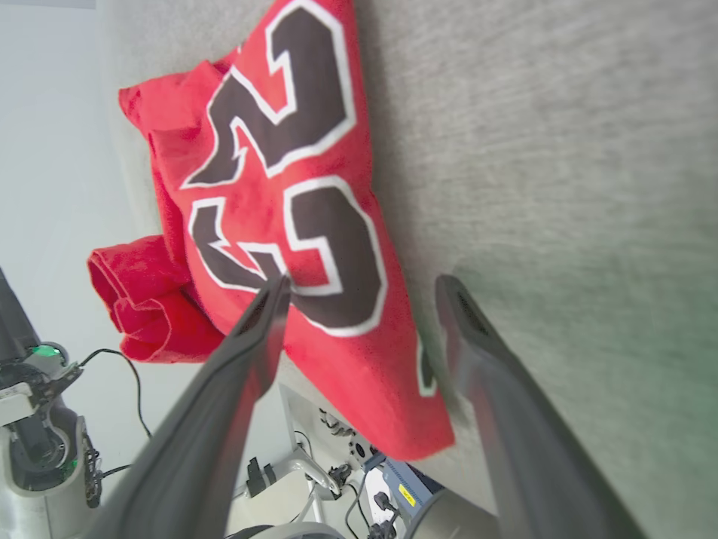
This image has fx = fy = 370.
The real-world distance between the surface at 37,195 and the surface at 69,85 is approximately 23.7 cm.
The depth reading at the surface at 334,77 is 9.2 cm.
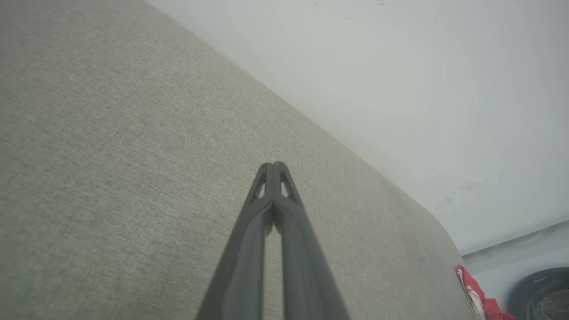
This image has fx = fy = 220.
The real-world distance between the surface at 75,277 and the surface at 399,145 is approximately 76.1 cm.
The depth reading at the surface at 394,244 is 35.2 cm.
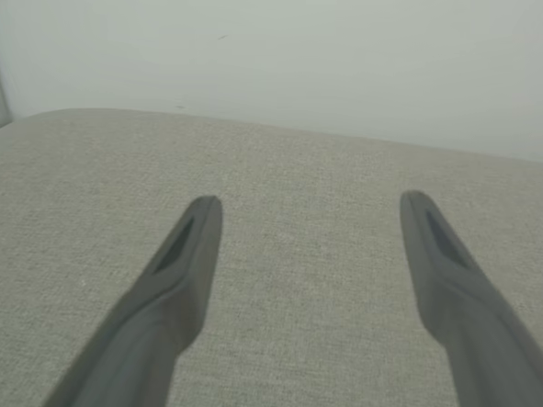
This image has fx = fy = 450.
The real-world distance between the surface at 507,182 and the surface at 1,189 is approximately 42.5 cm.
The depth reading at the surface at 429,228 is 8.8 cm.
